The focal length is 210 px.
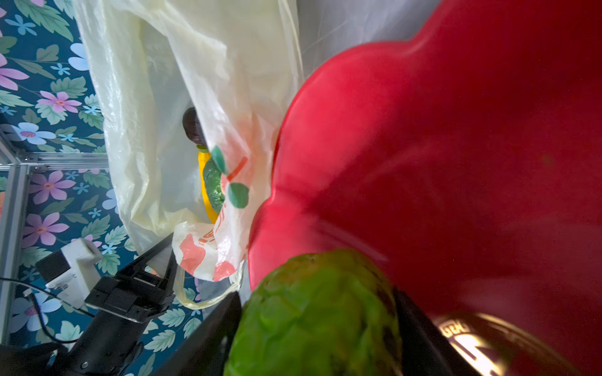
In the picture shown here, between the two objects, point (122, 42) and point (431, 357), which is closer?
point (431, 357)

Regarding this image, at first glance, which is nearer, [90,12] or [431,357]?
[431,357]

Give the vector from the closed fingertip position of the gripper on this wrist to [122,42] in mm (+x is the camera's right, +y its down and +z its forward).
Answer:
(-153, -154, 74)

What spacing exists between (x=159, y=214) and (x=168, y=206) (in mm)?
15

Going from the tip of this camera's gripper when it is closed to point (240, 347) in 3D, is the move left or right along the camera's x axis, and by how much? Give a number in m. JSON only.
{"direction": "left", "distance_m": 0.022}

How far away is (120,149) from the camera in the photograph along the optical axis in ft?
0.749

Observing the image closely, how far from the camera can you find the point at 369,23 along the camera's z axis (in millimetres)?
114

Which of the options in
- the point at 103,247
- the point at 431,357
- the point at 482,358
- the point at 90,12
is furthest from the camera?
the point at 103,247

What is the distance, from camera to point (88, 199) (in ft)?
2.094

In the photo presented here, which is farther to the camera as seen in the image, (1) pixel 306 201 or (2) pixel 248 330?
(1) pixel 306 201

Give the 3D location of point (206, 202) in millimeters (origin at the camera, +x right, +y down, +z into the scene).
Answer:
(-163, 29, 317)

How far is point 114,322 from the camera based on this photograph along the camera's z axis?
0.807 ft

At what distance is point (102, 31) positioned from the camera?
0.158 meters

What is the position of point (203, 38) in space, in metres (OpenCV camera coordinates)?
(-0.041, -0.049, 0.077)

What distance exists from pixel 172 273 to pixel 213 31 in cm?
31.7

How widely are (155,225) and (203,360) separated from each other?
0.307 m

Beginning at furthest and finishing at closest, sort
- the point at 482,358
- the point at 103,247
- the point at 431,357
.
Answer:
the point at 103,247 > the point at 482,358 > the point at 431,357

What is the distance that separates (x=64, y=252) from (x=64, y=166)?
0.568 meters

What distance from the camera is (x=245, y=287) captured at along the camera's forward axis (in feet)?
0.998

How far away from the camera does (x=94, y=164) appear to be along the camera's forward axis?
0.665 metres

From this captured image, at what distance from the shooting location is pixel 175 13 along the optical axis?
0.246 feet

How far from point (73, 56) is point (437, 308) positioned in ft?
2.480

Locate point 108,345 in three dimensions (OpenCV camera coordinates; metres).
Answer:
(-0.235, 0.174, 0.240)

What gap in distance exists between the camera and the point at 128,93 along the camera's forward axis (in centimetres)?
19.5

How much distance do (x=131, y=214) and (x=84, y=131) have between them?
1.764 feet

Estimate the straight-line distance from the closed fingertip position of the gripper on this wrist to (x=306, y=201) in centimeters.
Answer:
4.8

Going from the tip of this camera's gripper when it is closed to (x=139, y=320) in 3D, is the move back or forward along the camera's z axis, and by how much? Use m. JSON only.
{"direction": "forward", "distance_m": 0.154}
